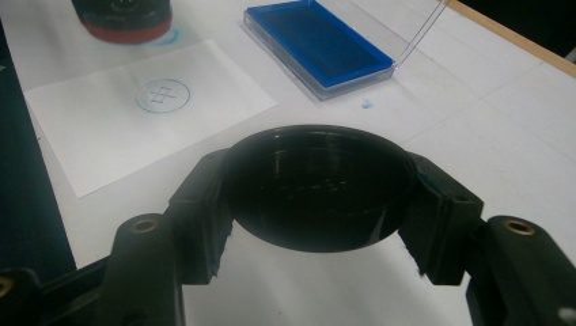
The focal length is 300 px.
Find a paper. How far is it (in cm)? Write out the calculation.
Location: (122, 116)
Edges: (52, 145), (232, 60)
Span in the image = √((232 − 52)² + (145 − 60)²) = 199 px
True span ≈ 14.9 cm
Distance from the camera = focal length × true span / span in the image = 300 × 14.9 / 199 = 22.5 cm
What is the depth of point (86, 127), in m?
0.20
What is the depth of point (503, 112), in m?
0.28
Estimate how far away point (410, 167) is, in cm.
9.3
